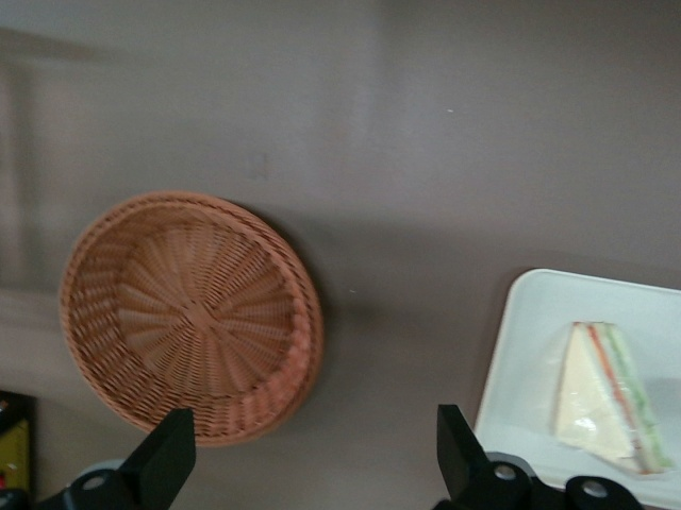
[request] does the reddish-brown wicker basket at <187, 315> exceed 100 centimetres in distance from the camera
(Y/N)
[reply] N.
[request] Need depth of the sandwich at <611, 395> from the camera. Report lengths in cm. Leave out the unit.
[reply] 40.6
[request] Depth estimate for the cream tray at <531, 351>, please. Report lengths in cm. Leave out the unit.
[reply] 47.1
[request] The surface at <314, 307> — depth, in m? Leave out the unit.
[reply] 0.426
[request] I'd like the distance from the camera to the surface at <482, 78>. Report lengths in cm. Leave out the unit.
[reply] 41.7
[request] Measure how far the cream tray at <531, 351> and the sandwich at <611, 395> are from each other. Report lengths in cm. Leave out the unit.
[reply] 8.7
